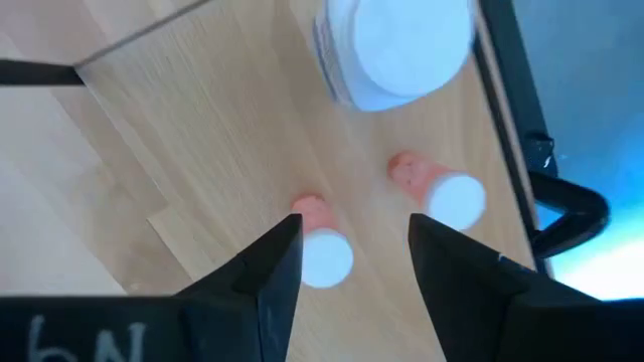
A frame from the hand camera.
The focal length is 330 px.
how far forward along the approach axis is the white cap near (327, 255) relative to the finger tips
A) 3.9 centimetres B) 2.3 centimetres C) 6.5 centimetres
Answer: B)
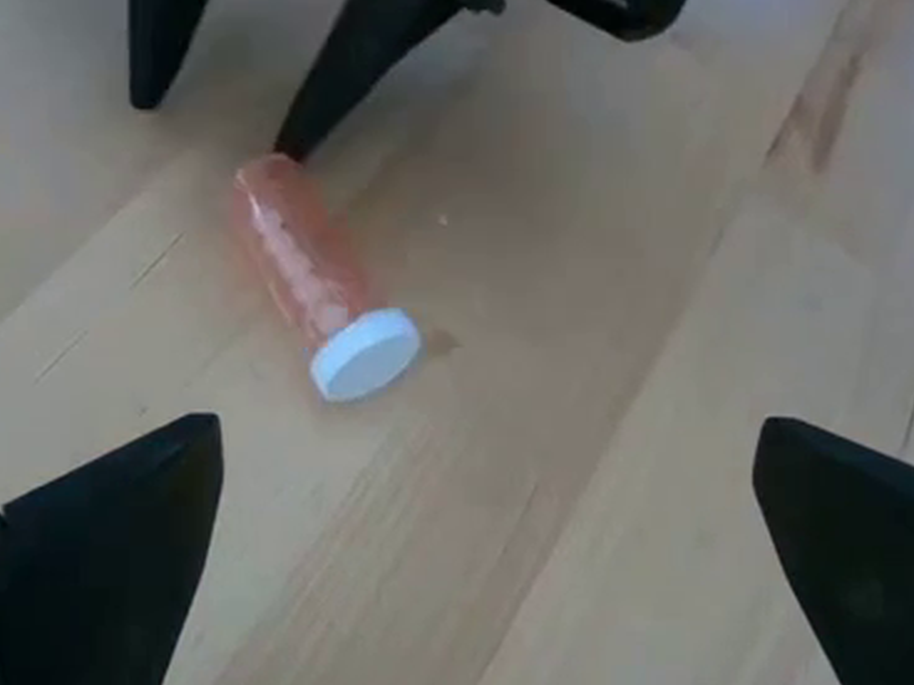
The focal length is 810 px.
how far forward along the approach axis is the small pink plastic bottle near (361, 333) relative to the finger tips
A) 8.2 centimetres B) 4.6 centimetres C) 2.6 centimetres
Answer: A)
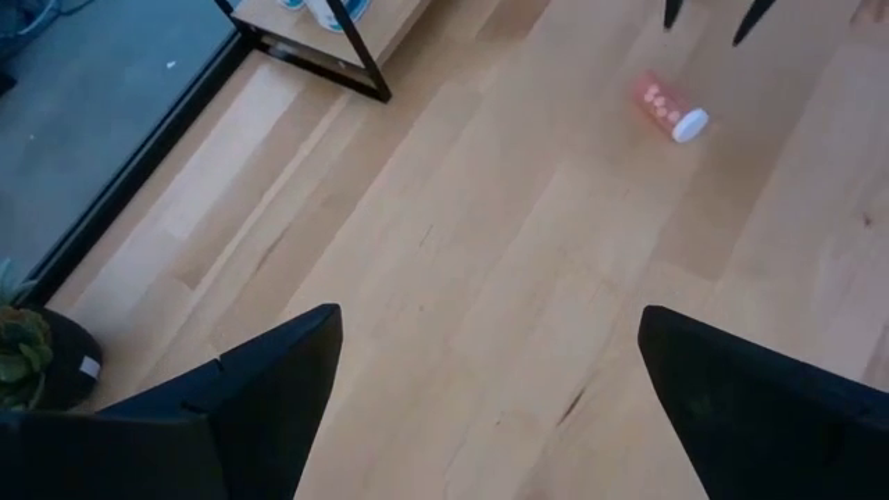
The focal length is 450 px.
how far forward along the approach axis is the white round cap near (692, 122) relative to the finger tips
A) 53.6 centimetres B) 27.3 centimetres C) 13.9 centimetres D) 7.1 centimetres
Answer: B)
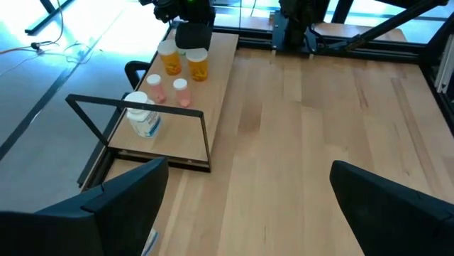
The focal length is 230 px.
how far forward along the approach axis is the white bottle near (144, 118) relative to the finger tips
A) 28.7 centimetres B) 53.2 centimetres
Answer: A)
